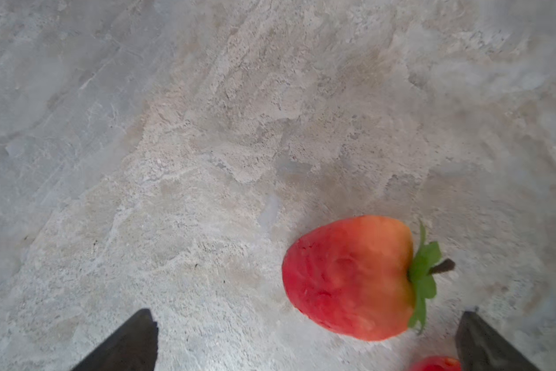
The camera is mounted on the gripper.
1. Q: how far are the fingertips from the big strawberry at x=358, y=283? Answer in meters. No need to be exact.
Roughly 0.04m.
